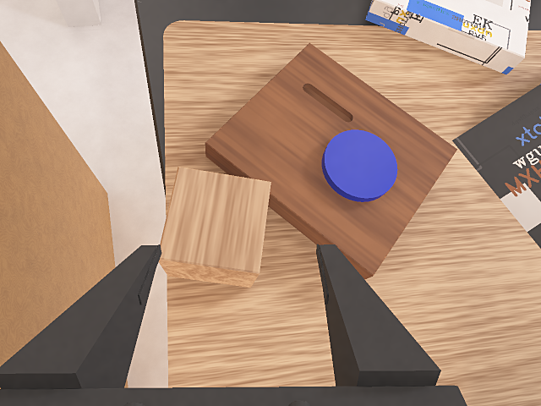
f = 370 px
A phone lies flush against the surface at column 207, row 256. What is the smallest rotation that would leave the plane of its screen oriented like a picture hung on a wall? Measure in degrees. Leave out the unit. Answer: 90
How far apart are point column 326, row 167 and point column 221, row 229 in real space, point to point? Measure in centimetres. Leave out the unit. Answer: 8
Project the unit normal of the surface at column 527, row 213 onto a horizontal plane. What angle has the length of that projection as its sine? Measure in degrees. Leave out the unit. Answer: 15
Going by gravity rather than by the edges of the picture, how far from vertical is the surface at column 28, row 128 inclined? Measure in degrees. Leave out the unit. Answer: 0
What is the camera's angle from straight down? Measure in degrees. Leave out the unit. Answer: 22
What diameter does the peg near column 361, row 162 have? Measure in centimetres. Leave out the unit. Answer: 5
